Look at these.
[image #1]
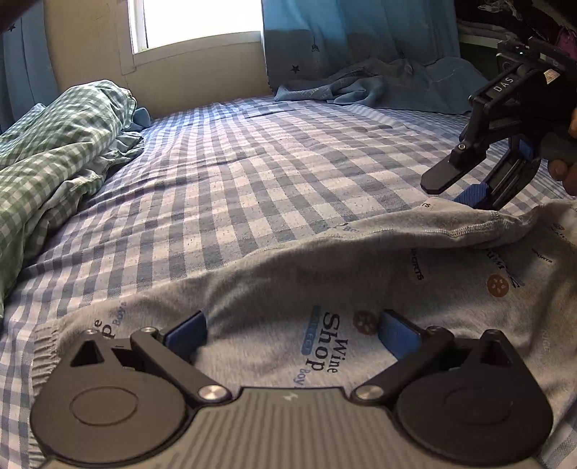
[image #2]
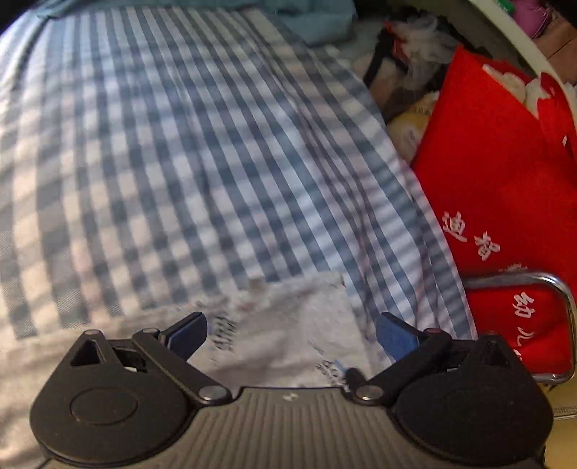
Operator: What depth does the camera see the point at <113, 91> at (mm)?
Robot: The depth is 227 millimeters.
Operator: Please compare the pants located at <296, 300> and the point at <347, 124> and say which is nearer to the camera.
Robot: The nearer one is the pants located at <296, 300>.
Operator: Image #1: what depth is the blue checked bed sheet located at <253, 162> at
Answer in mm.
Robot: I'd say 350 millimeters.
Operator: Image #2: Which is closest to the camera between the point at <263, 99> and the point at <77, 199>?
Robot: The nearer one is the point at <77, 199>.
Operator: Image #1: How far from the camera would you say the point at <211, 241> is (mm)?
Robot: About 219 millimeters from the camera.
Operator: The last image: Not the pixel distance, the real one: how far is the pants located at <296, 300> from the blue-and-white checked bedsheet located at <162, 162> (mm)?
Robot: roughly 195 millimeters
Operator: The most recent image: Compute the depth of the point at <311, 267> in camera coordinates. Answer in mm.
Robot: Around 286 millimeters.
